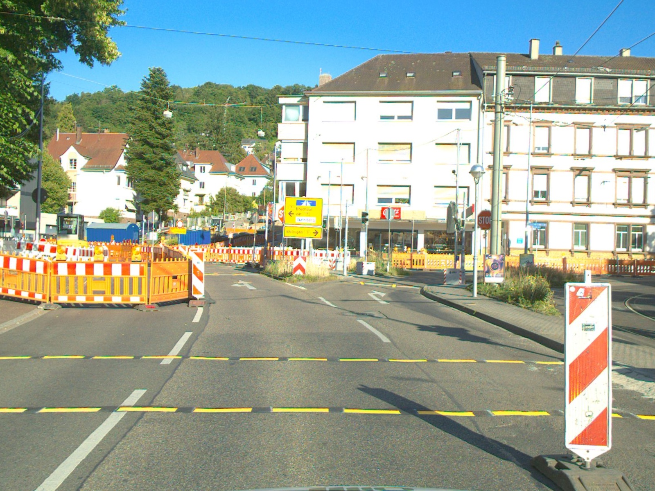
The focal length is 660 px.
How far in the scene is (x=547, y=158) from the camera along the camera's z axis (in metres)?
47.8

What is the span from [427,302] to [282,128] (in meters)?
34.3

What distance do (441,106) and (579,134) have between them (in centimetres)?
1010

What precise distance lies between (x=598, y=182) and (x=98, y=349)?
44.9 metres

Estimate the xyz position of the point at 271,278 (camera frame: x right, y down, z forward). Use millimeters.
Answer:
(-2387, 1356, 28269)

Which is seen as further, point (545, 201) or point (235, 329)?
point (545, 201)

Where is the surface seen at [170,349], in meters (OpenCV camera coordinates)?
(-2.22, 1.40, 9.33)

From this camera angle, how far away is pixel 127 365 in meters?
8.22

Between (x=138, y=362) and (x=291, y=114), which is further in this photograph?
(x=291, y=114)

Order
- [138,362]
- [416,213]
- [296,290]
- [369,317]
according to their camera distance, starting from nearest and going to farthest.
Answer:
1. [138,362]
2. [369,317]
3. [296,290]
4. [416,213]

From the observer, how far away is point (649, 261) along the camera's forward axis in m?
41.4

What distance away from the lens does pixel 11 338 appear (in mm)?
10513

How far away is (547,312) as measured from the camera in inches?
601

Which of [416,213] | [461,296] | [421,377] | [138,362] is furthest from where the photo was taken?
[416,213]

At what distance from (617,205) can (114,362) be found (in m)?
45.9

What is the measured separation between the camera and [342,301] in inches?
724

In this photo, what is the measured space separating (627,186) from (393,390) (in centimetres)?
4619

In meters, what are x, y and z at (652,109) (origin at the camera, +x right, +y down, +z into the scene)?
(23.25, -9.30, 47.32)

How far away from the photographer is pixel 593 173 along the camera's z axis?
4772cm

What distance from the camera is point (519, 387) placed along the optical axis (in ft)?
23.7

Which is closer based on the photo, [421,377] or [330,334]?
[421,377]

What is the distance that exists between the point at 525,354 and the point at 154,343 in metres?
5.51

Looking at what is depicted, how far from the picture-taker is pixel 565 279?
2898 cm
